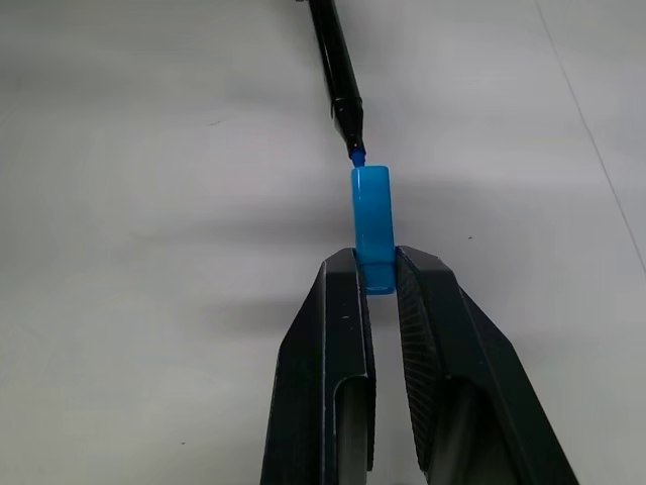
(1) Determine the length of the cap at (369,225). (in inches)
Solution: 1.3 inches
